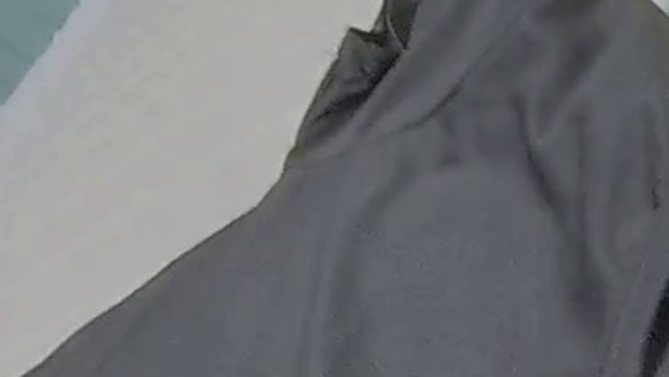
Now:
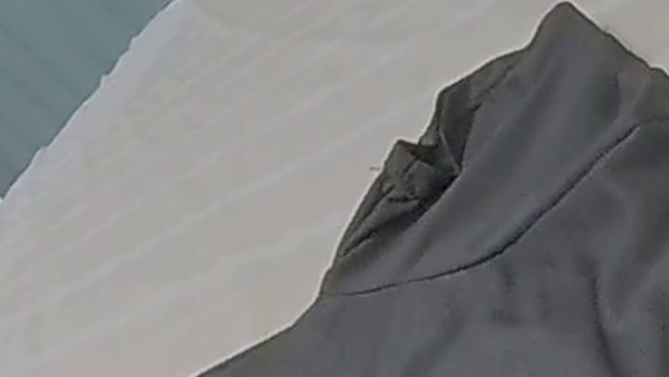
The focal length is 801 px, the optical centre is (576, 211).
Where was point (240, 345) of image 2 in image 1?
[210, 229]
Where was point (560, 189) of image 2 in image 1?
[492, 43]
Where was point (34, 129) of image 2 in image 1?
out of view
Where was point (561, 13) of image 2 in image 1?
out of view
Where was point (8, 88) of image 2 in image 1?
out of view
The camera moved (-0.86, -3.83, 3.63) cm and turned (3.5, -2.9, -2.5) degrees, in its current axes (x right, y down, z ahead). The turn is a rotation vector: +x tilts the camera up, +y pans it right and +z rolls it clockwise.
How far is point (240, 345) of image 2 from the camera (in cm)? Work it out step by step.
Match in image 1: (210, 229)
Lens distortion: too large to triangulate
Depth by eye ≈ 36.5 cm
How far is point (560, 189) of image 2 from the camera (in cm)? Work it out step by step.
Match in image 1: (492, 43)
Lens distortion: small
Without the rotation = (492, 43) rotated by (-3.5, 2.9, 2.5) degrees = (540, 91)
Disparity in y = 91 - 189 = -98 px
Pixels from centre = 91 - 211 = -120 px
Depth = (focal length × move down - pixels from centre × move ahead) / disparity = (801 × (-3.83) - (-120) × 3.63) / (-98) = (-3067.83 - (-435.6)) / (-98) = -2632.23 / (-98) = 26.9 cm
